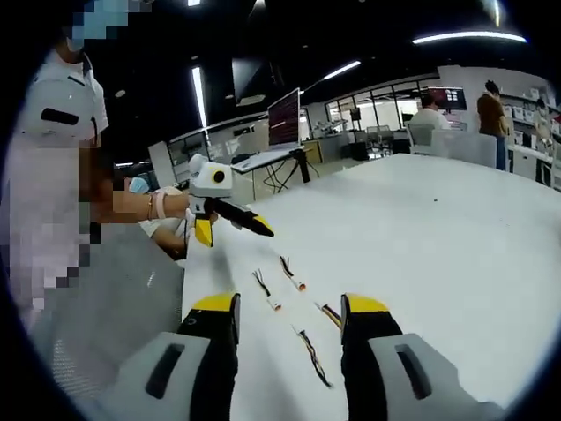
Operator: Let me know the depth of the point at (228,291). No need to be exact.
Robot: 28 cm.
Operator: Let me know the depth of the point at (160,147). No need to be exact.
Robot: 465 cm.
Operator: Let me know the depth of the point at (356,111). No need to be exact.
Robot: 406 cm.
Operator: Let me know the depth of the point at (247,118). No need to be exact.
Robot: 529 cm.
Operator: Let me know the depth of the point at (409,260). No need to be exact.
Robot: 23 cm.
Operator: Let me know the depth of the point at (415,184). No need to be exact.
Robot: 47 cm.
